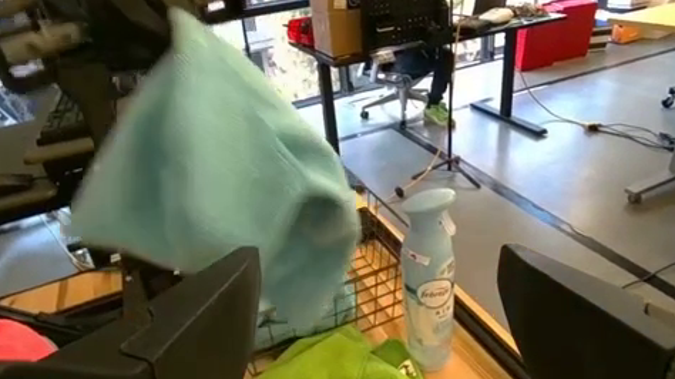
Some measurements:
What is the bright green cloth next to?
The bright green cloth is next to the air freshener.
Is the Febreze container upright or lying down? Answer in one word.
Upright
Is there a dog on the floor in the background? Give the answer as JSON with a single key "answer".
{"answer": "no"}
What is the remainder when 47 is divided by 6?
The remainder is 5.
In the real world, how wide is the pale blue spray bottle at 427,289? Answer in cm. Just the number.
6
